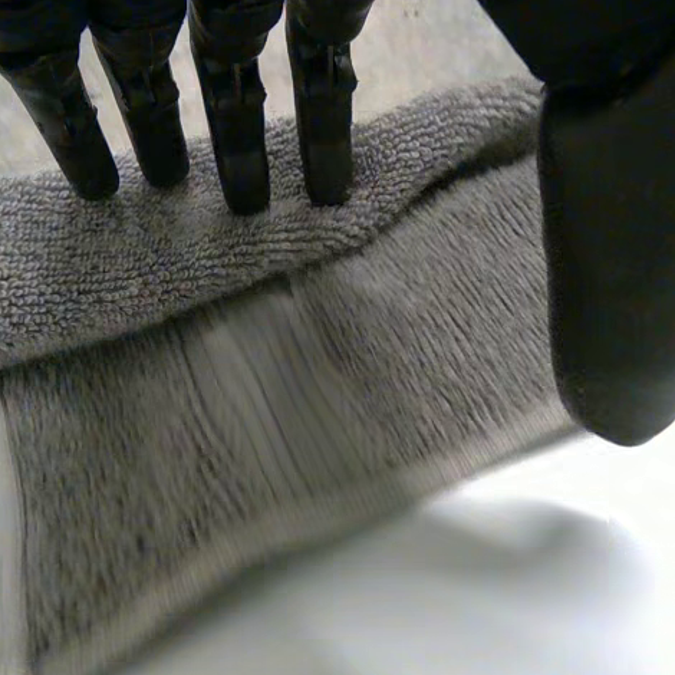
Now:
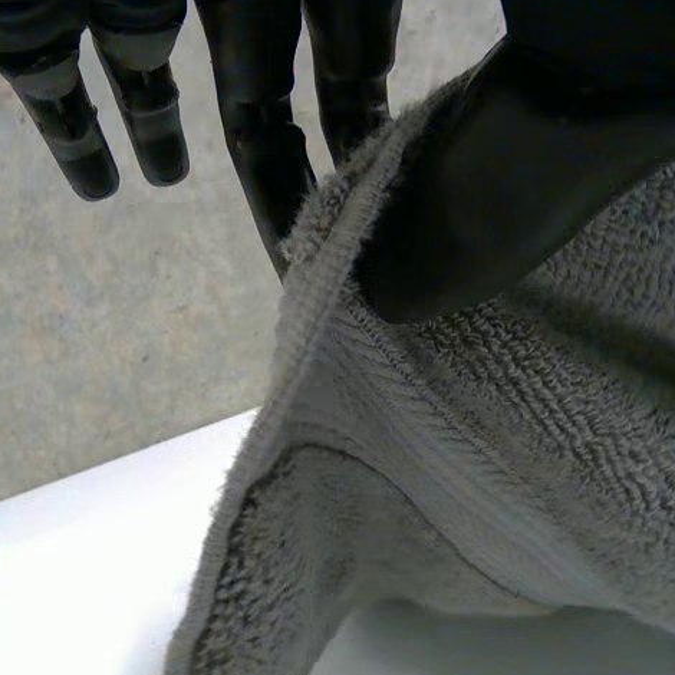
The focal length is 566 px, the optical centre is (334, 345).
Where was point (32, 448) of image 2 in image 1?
out of view
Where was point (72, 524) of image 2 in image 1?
out of view
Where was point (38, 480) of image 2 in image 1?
out of view
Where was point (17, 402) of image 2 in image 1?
out of view
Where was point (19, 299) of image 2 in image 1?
out of view
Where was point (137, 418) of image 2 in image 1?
out of view
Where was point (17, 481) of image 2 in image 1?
out of view
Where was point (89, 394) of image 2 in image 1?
out of view
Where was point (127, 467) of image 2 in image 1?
out of view
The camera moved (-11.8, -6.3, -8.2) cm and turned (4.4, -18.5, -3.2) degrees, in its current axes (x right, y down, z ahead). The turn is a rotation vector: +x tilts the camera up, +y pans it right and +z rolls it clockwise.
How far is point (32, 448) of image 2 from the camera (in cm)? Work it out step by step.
Match in image 1: out of view, so can't triangulate
Depth ≈ 61.8 cm
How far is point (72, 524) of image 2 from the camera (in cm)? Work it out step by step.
Match in image 1: out of view, so can't triangulate
Depth ≈ 51.5 cm
